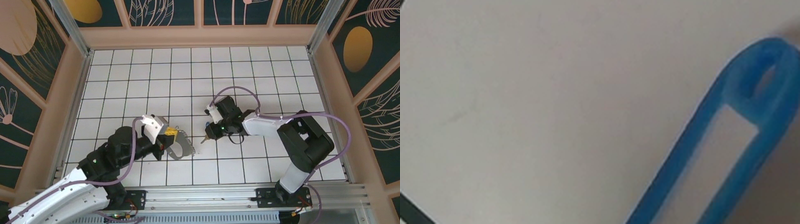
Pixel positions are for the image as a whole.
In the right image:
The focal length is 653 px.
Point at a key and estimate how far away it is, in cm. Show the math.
Pixel: (711, 180)
Edges: (664, 163), (733, 208)
Apparent span = √((733 - 664)² + (208 - 163)²) = 82 px
Actual span ≈ 1.3 cm
Depth = focal length × actual span / apparent span = 653 × 1.3 / 82 = 10.4 cm
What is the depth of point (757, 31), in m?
0.099
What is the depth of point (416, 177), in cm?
11.9
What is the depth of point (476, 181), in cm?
11.5
